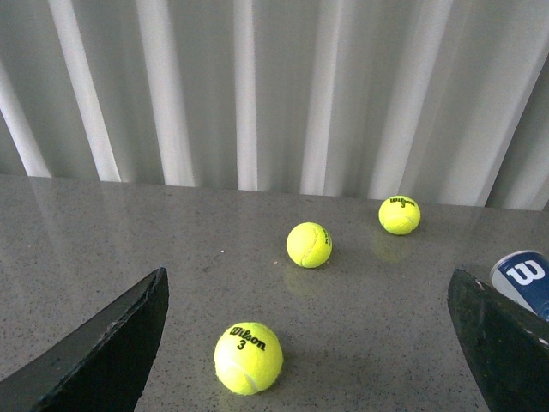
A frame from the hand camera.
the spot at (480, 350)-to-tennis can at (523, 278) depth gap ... 309 millimeters
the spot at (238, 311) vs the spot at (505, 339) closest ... the spot at (505, 339)
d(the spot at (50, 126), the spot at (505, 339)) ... 823 millimeters
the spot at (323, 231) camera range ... 505 millimeters
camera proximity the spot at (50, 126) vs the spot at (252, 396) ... the spot at (252, 396)
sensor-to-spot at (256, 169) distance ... 687 millimeters
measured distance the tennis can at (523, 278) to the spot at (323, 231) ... 249 millimeters
